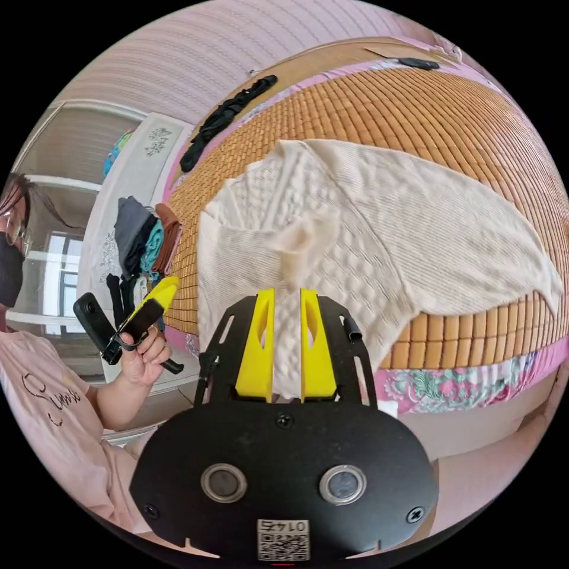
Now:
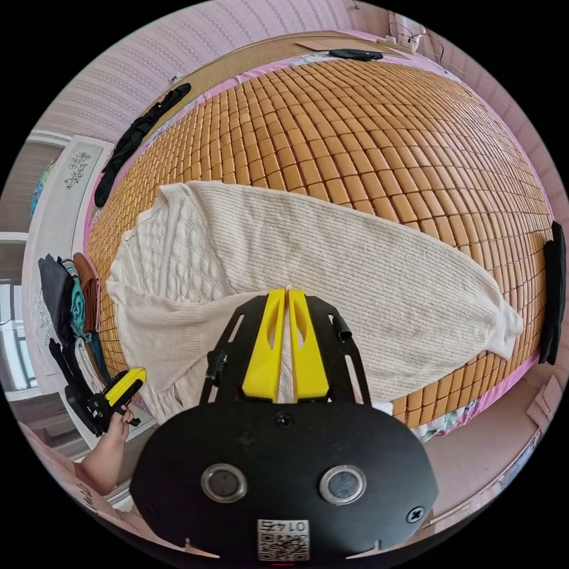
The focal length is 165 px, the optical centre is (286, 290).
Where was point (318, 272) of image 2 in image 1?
[420, 196]
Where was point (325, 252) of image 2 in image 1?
[423, 185]
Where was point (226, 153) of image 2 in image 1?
[337, 125]
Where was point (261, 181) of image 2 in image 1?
[370, 143]
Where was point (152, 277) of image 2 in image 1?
[259, 208]
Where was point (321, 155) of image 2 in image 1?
[412, 133]
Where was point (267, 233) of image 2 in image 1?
[379, 172]
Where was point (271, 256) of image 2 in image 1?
[384, 185]
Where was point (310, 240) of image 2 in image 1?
[412, 178]
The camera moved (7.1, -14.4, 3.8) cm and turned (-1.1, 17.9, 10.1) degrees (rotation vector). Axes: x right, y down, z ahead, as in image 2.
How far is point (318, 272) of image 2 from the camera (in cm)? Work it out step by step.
In image 1: (420, 196)
Lens distortion: too large to triangulate
Depth ≈ 17.3 cm
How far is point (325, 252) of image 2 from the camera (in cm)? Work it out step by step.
In image 1: (423, 185)
Lens distortion: too large to triangulate
Depth ≈ 17.1 cm
